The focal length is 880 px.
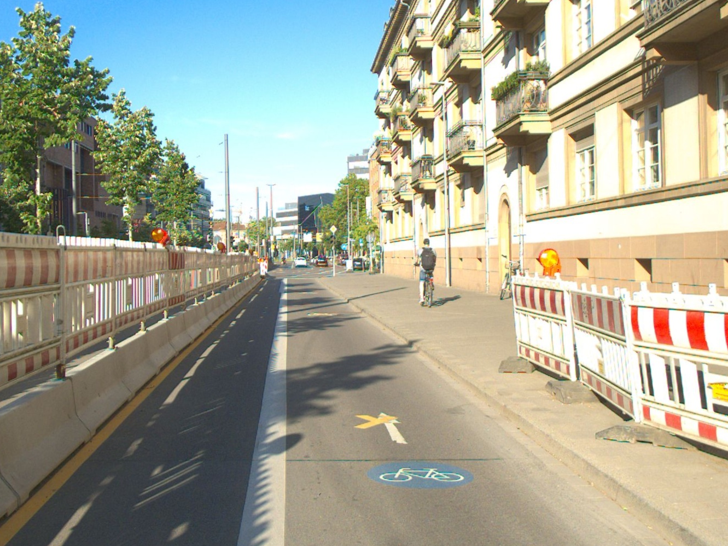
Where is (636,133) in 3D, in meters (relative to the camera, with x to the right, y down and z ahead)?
(5.42, -2.64, 17.84)

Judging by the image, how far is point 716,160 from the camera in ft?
46.9

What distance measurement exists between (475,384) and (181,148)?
28.5m

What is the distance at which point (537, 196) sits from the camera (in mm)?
25015

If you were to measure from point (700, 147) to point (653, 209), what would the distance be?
217 cm

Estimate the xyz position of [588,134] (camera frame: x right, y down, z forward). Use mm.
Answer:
(5158, -3049, 20576)

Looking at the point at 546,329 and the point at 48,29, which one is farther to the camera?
the point at 48,29

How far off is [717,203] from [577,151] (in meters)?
7.52

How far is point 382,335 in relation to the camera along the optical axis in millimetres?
16458

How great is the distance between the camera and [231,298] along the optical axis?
26541 mm

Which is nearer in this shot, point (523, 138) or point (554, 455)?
point (554, 455)

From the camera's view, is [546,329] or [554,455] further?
[546,329]

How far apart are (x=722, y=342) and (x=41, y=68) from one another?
45.2 ft

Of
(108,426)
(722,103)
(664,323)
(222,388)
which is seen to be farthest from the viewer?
(722,103)

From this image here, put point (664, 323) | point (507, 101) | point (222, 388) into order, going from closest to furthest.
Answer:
1. point (664, 323)
2. point (222, 388)
3. point (507, 101)

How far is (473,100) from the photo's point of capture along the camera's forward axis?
108ft

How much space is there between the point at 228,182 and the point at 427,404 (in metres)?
55.7

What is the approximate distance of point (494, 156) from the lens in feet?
96.0

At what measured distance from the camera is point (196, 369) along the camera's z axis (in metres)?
11.3

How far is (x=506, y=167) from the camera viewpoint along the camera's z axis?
90.8ft

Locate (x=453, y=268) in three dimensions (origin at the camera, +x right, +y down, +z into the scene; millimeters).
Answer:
(3774, -169, 37570)

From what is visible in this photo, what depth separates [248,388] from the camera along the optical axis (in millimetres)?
9770

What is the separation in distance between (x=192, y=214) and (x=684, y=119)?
24969mm
